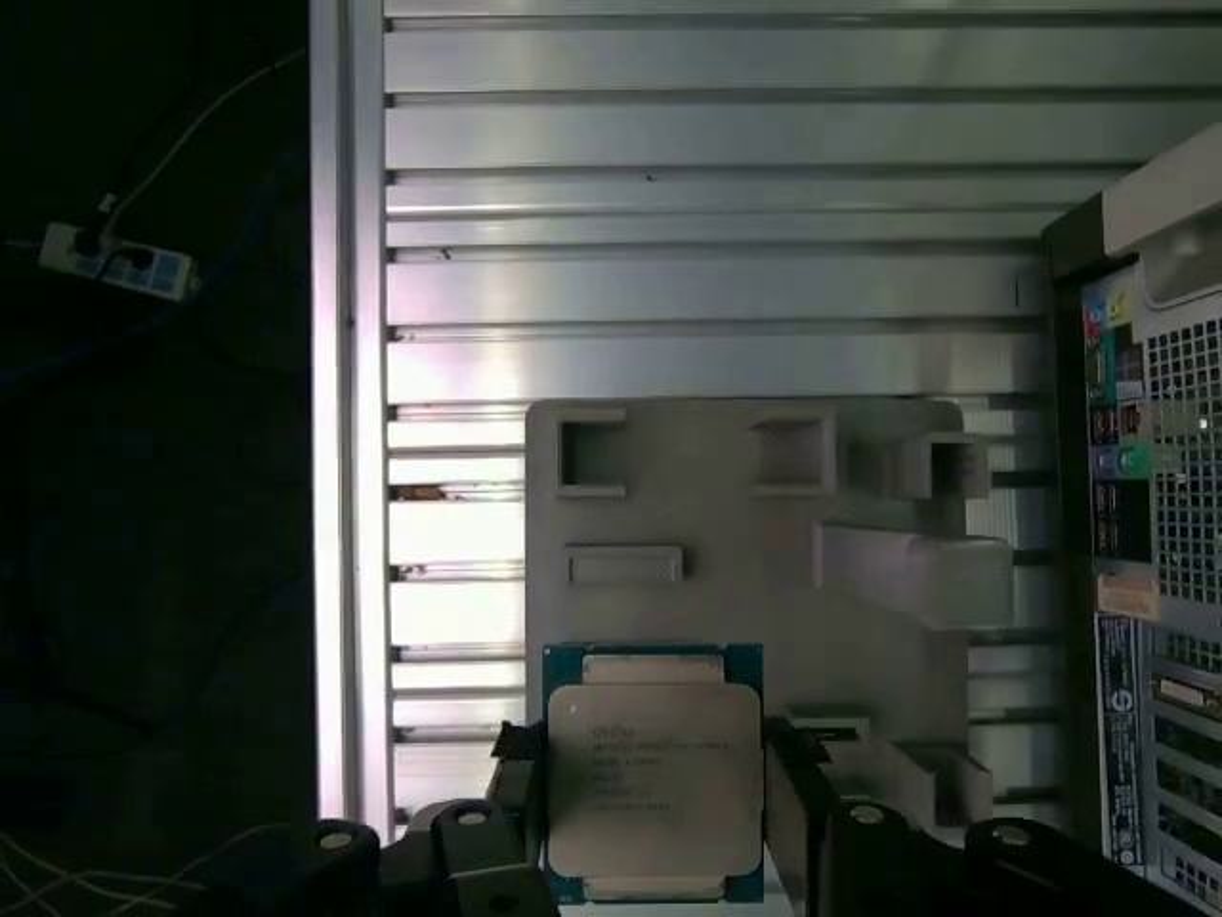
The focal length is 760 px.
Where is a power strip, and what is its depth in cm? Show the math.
Position in the image: (163, 276)
Edge pixels: (42, 243), (192, 281)
Span in the image = sqrt((192 - 42)^2 + (281 - 243)^2) = 155 px
Physical span: about 24.2 cm
Distance = focal length * physical span / span in the image = 760 * 24.2 / 155 = 118.7 cm
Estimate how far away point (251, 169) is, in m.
1.198
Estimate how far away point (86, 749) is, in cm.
116.0
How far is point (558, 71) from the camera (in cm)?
38.2
